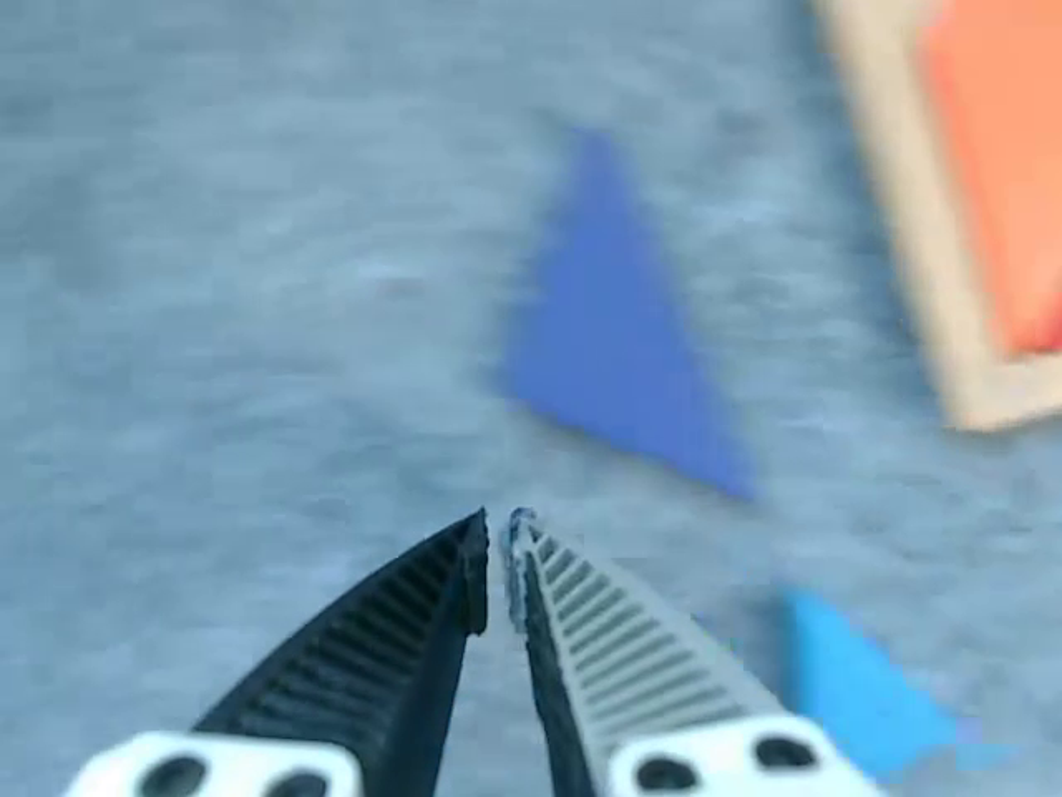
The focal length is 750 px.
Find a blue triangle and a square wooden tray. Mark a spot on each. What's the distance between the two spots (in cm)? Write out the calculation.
Blue triangle: at (603, 361), depth ≈ 13.5 cm
Square wooden tray: at (989, 391), depth ≈ 12.1 cm
Difference in the image plane ≈ 6.1 cm
Depth difference = 13.5 − 12.1 = 1.4 cm
Total distance = √(difference in the image plane² + depth difference²) = √(6.1² + 1.4²) = 6.3 cm
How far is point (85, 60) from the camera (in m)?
0.133
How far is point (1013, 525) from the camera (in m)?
0.132
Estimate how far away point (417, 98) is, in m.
0.127
